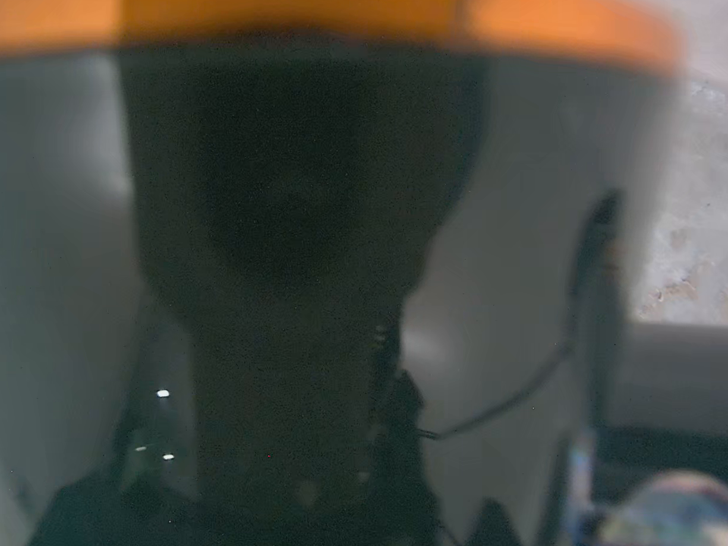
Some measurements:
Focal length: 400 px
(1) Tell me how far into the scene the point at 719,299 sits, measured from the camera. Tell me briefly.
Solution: Close to 258 millimetres.
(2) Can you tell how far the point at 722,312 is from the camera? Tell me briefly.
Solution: I'd estimate 256 millimetres.
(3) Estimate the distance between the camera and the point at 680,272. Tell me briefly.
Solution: Maybe 256 millimetres.
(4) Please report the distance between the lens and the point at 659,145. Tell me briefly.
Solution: Its depth is about 278 millimetres.
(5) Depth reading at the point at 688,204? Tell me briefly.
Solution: The point at 688,204 sits about 270 millimetres away.
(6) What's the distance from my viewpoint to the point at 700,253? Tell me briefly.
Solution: Somewhere near 262 millimetres.
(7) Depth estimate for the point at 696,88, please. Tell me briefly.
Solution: Roughly 297 millimetres.
